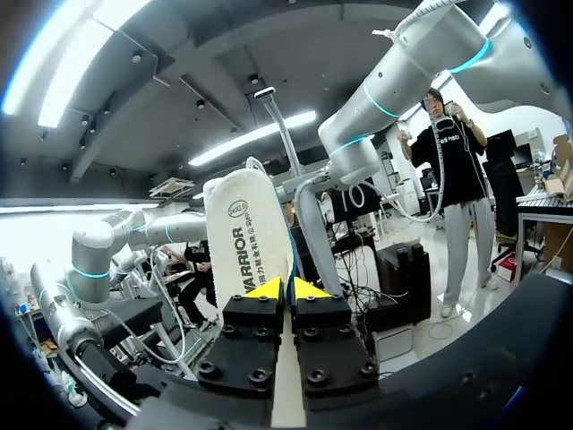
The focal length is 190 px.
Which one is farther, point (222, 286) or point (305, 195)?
point (305, 195)

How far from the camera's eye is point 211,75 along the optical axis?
212.9cm

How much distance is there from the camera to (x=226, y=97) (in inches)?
110.37

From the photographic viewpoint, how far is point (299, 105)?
3808mm

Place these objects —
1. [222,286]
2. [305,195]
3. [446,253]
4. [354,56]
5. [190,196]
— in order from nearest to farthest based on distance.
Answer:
1. [222,286]
2. [305,195]
3. [446,253]
4. [354,56]
5. [190,196]

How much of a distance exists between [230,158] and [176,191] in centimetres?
186.5

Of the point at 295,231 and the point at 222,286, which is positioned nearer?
the point at 222,286

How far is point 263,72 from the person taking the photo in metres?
2.47

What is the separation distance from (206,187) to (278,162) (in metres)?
5.50

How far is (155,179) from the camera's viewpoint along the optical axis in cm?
448.6

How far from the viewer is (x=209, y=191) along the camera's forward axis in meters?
0.51

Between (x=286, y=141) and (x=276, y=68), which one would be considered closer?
(x=286, y=141)

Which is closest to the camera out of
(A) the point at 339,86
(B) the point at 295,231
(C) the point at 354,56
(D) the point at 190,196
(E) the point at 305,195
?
(E) the point at 305,195

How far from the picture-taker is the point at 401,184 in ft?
15.22

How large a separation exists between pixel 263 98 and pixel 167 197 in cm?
557.7

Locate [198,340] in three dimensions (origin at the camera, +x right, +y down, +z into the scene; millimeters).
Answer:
(-868, 1259, 1352)

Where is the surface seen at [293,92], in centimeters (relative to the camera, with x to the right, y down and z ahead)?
(9.7, -236.3, 328.1)

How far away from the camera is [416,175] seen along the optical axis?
420.3 cm

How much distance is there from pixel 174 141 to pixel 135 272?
10.110ft

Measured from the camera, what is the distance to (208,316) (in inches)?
81.38

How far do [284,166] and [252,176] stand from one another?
19.164 feet

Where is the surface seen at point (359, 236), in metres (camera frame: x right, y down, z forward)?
(0.516, 0.186, 1.299)

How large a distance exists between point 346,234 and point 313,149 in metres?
4.88
